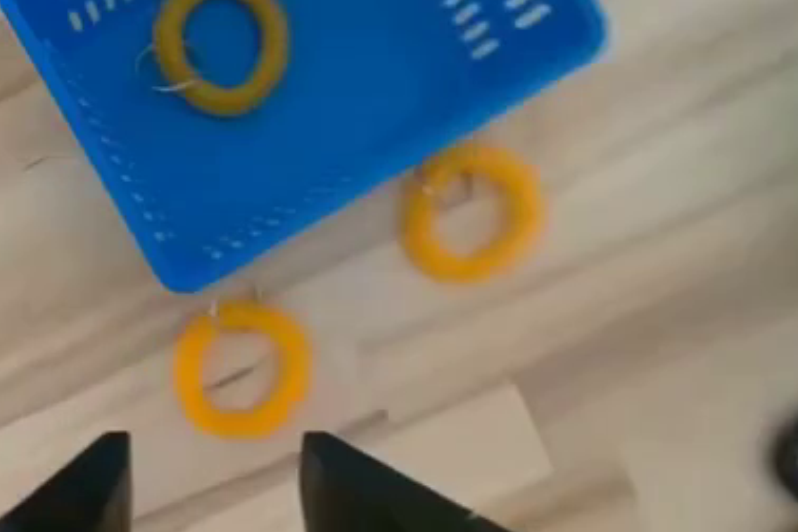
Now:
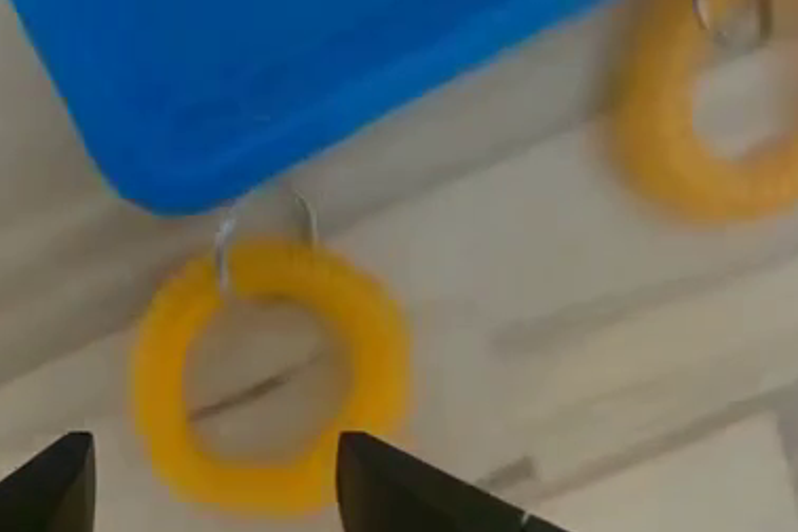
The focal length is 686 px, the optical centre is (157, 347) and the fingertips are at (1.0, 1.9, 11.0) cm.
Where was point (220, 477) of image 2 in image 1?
[219, 420]
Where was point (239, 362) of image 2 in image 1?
[229, 360]
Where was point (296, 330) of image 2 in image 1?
[255, 344]
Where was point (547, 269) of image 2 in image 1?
[381, 310]
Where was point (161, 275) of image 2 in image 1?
[188, 320]
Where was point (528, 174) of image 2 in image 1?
[365, 264]
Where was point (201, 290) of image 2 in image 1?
[207, 327]
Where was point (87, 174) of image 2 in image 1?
[149, 275]
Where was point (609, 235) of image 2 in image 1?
[411, 291]
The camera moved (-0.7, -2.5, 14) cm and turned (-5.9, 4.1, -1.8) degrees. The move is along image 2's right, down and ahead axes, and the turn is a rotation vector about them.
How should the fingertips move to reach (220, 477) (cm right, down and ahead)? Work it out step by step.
Same point in image 1: (219, 420)
Lens distortion: small
Corrected for the turn = (219, 420) rotated by (5.9, -4.1, 1.8) degrees = (168, 350)
Parallax in y = 350 - 477 = -127 px
Pixels from centre = 350 - 347 = 3 px
Depth = (focal length * move down - pixels from centre * move ahead) / parallax = (686 * (-2.5) - 3 * 14) / (-127) = (-1715 - 42) / (-127) = -1757 / (-127) = 13.8 cm
Right of the camera = (x - centre x) * depth / focal length = (220 - 157) * 13.8 / 686 = 1.3 cm
Down from the camera = (y - centre y) * depth / focal length = (477 - 347) * 13.8 / 686 = 2.6 cm
From the fingertips = (right, down, depth) - fingertips = (1.3, 2.6, 13.8) - (1.0, 1.9, 11.0) = (0.3, 0.7, 2.8) cm
Between the fingers? no
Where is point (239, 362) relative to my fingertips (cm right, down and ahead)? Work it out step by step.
Same point in image 1: (229, 360)
Lens distortion: small
Corrected for the turn = (229, 360) rotated by (5.9, -4.1, 1.8) degrees = (180, 291)
Parallax in y = 291 - 362 = -71 px
Pixels from centre = 291 - 347 = -56 px
Depth = (focal length * move down - pixels from centre * move ahead) / parallax = (686 * (-2.5) - (-56) * 14) / (-71) = (-1715 - (-784)) / (-71) = -931 / (-71) = 13.1 cm
Right of the camera = (x - centre x) * depth / focal length = (239 - 157) * 13.1 / 686 = 1.6 cm
Down from the camera = (y - centre y) * depth / focal length = (362 - 347) * 13.1 / 686 = 0.3 cm
From the fingertips = (right, down, depth) - fingertips = (1.6, 0.3, 13.1) - (1.0, 1.9, 11.0) = (0.6, -1.6, 2.1) cm
Between the fingers? no
